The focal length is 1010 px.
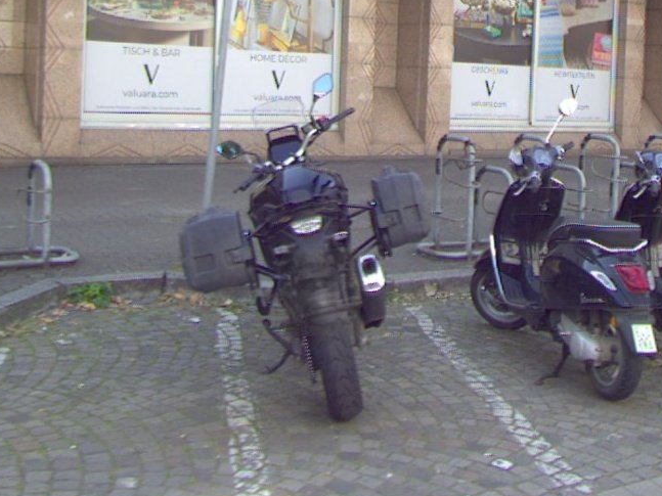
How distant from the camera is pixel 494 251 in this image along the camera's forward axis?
5.90m

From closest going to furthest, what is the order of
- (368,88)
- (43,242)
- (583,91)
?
(43,242) < (368,88) < (583,91)

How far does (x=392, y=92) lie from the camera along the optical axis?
47.9 ft

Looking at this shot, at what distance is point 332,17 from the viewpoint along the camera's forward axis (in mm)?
13521

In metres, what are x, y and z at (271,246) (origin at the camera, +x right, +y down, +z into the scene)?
(-0.25, -0.01, 4.28)

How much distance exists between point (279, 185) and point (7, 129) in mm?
7642

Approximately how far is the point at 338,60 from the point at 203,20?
1.96 meters

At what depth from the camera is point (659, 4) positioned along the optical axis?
16988mm

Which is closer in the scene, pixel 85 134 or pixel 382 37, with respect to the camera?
pixel 85 134

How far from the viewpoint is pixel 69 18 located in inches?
454

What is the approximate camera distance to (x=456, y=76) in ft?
48.8

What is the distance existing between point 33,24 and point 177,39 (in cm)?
178

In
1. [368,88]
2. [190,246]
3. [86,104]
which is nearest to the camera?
[190,246]

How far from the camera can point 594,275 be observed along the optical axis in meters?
5.00

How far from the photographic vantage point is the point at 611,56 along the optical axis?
16313mm

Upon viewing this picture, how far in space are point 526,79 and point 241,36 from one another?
16.4ft

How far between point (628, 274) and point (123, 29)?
8.69 m

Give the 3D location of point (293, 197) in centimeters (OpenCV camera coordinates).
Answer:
(-16, -21, 431)

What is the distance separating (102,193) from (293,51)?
14.8 feet

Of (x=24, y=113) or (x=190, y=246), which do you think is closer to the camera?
(x=190, y=246)

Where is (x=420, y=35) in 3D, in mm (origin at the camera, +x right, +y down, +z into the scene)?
(1279, -2928, 14171)

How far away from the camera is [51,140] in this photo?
11688mm
